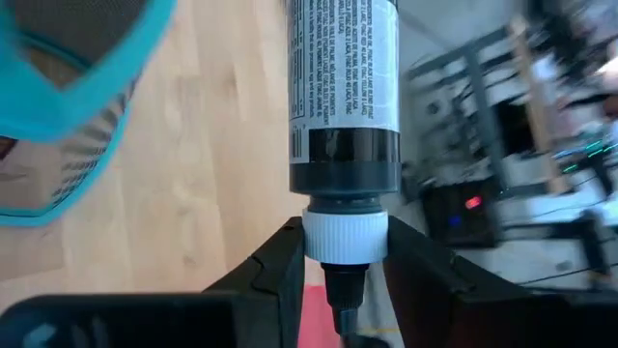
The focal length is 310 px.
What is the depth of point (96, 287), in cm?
26.0
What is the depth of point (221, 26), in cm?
40.0
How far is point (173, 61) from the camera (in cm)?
34.7
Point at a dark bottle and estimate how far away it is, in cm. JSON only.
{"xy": [345, 88], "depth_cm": 8.6}
